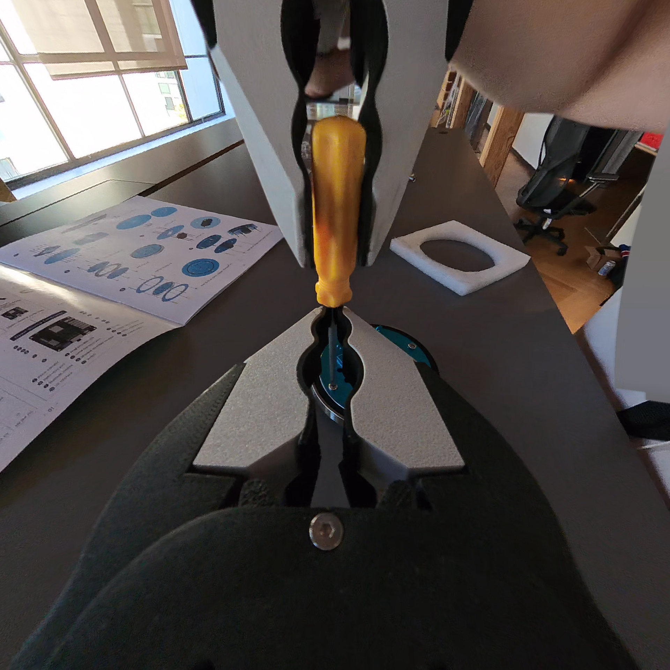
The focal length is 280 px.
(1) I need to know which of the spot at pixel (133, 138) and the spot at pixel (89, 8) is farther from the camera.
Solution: the spot at pixel (133, 138)
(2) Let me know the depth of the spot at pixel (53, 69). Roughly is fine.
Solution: about 2.83 metres
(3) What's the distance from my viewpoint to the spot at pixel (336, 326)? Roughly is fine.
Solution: about 0.14 metres
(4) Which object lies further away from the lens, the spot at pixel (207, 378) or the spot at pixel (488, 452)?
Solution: the spot at pixel (207, 378)
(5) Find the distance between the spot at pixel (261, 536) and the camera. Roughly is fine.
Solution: about 0.05 metres
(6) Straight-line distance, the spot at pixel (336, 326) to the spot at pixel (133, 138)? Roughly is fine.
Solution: about 5.31 metres
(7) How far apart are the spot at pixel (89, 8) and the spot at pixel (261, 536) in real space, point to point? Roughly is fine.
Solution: about 5.29 metres
